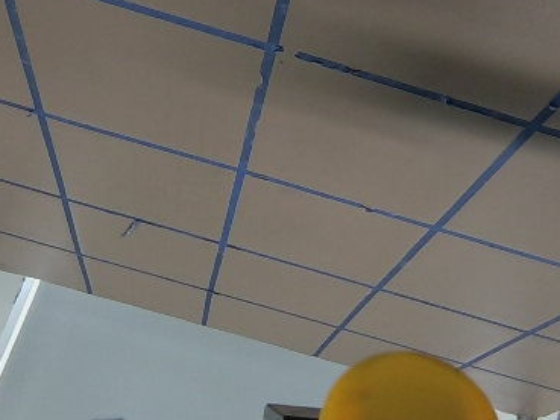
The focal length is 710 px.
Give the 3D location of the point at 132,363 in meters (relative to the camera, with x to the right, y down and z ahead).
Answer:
(-0.416, 0.433, 2.022)

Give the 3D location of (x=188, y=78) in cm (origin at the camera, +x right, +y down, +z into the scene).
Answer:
(-8.8, -12.7, 67.4)

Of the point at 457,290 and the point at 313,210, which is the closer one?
the point at 313,210

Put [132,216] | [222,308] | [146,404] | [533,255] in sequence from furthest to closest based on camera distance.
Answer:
[146,404] → [222,308] → [132,216] → [533,255]

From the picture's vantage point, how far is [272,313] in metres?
1.28

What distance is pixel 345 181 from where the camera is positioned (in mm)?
784

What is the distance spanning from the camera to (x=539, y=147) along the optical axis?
2.107ft

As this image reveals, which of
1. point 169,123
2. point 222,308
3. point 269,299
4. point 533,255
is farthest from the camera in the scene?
point 222,308

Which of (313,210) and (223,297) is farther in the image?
(223,297)

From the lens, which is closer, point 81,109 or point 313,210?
point 81,109

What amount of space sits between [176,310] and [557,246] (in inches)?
31.85

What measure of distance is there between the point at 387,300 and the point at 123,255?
44.2 cm

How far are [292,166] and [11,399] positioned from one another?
5.300 feet

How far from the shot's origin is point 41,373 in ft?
6.75

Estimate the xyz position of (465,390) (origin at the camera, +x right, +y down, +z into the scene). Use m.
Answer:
(0.038, 0.037, 0.148)

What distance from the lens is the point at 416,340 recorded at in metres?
1.23

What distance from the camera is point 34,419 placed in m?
2.03

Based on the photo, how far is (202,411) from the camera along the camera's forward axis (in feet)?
6.41

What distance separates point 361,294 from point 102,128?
49.1 centimetres

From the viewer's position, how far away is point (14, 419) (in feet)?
6.71

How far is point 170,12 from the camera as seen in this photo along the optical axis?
59.4 centimetres

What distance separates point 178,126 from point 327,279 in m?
0.40

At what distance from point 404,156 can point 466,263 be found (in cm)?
24.9
